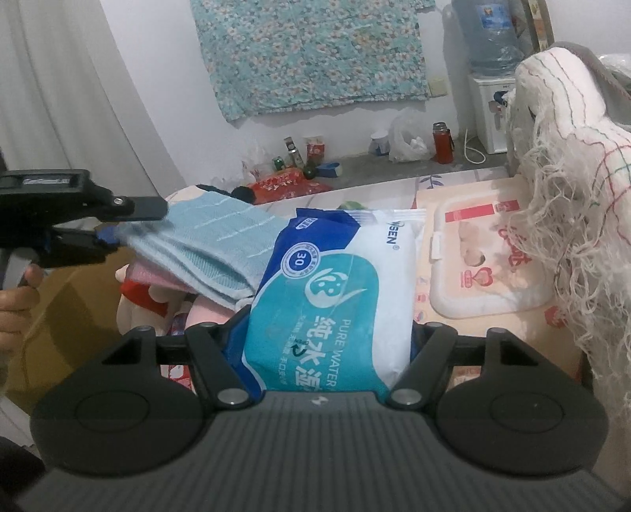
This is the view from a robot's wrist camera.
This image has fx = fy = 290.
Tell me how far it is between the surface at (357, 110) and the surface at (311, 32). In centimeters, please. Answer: 50.5
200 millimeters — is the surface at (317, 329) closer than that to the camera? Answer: yes
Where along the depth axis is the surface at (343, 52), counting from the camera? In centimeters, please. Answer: 123.3
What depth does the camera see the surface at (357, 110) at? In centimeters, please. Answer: 144.5
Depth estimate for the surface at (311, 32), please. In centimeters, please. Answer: 119.2
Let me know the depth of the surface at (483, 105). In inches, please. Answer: 39.5
